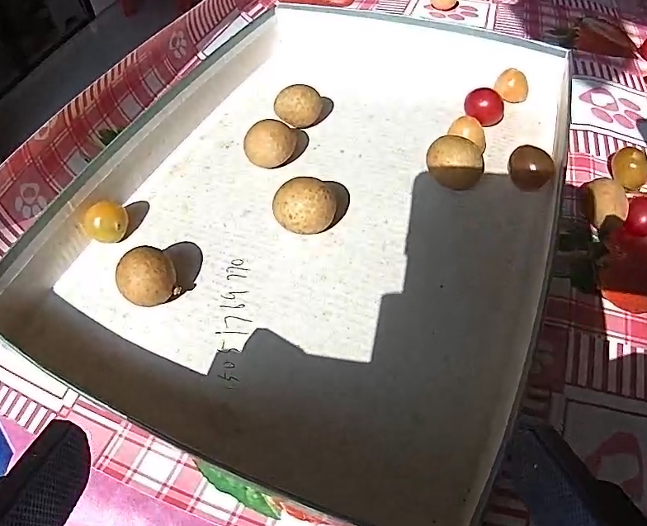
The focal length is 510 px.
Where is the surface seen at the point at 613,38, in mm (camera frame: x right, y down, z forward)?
(246, -189, 349)

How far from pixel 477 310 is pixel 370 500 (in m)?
0.085

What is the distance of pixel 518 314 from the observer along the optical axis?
0.191 m

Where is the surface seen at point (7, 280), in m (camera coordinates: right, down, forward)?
(-0.138, 0.007, 0.192)

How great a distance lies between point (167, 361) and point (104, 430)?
0.037 meters

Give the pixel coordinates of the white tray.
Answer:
[543, 242]

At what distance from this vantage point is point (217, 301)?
206 millimetres

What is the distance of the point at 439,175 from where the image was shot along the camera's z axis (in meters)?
0.229

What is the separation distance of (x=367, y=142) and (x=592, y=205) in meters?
0.121

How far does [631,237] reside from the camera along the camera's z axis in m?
0.215

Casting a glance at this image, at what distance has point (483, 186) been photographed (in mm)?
240

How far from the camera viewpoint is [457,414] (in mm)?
168

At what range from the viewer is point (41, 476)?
77mm

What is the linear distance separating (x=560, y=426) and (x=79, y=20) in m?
2.253

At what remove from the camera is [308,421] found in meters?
0.171

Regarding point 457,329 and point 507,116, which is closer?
point 457,329

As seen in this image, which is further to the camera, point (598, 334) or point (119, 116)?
point (119, 116)

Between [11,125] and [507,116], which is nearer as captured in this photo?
[507,116]
